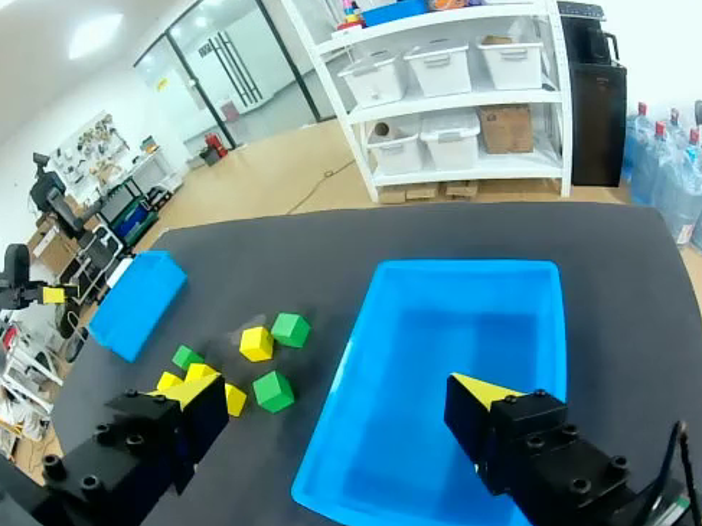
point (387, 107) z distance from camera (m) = 1.33
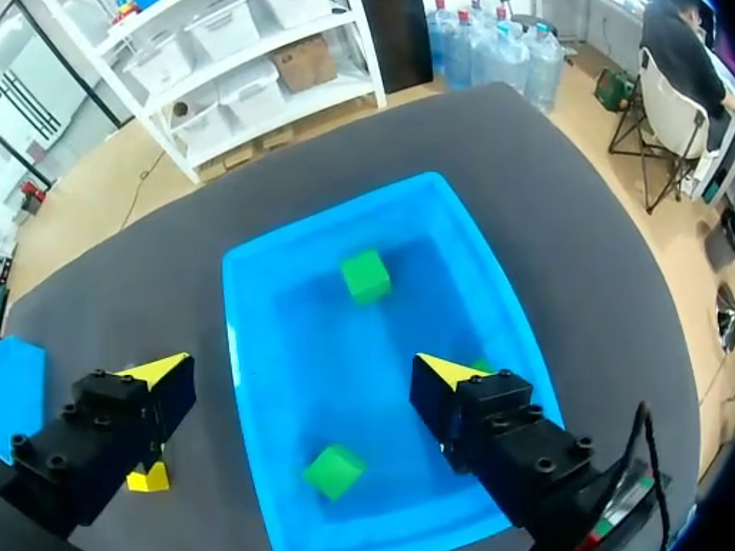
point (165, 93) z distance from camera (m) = 0.94
